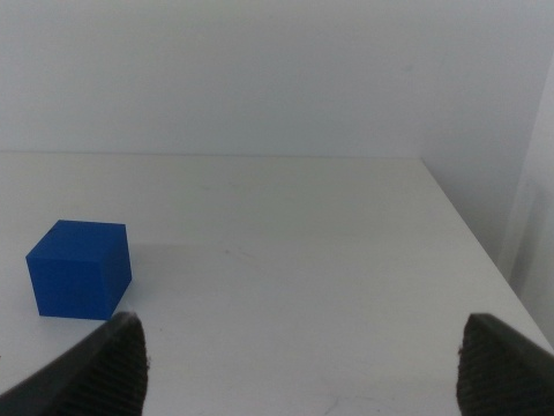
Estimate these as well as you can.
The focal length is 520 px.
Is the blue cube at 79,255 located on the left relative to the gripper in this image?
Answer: Yes
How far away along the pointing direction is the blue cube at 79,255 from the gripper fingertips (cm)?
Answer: 21.9 centimetres
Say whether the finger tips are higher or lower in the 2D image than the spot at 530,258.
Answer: Lower
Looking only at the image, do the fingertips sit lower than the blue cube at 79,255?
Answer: Yes
